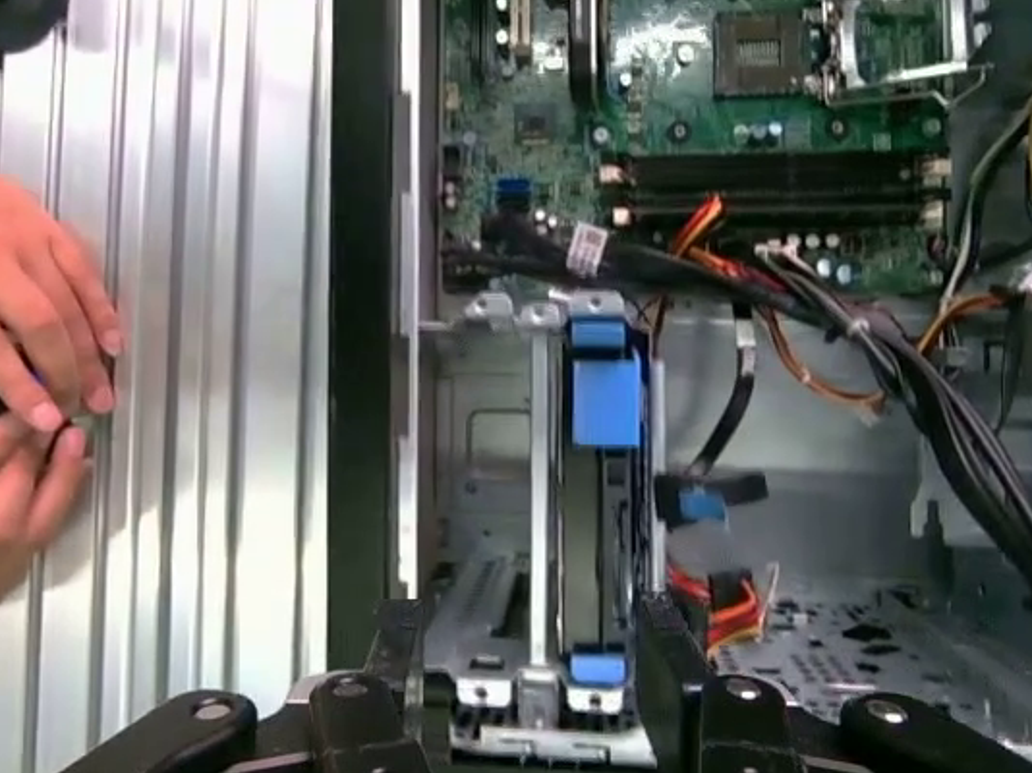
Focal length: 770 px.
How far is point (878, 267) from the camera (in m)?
0.365
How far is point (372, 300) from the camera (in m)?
0.235
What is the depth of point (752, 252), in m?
0.332
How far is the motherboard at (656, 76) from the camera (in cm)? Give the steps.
True span ≈ 23.5 cm
Edges: (445, 76), (944, 76)
Span in the image = 944 - 445 = 499 px
Depth = focal length · true span / span in the image = 770 · 23.5 / 499 = 36.3 cm
